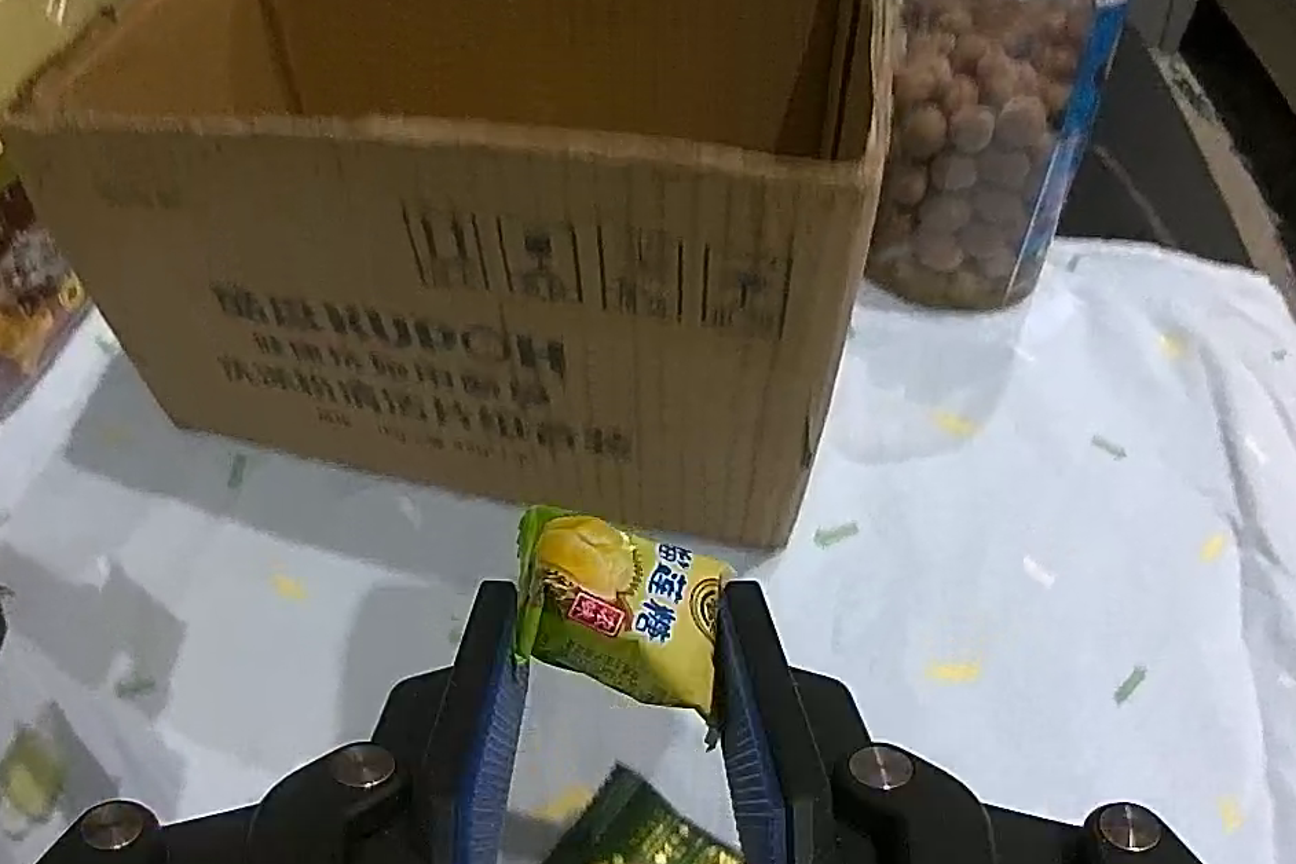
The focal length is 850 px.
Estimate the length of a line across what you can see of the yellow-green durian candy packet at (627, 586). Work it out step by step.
Physical size ≈ 2.1 cm
Endpoints: (595, 680), (645, 535)
Apparent size = √((645 − 595)² + (680 − 535)²) = 153 px
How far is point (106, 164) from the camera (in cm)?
18.2
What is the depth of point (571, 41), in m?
0.290
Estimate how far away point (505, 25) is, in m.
0.290
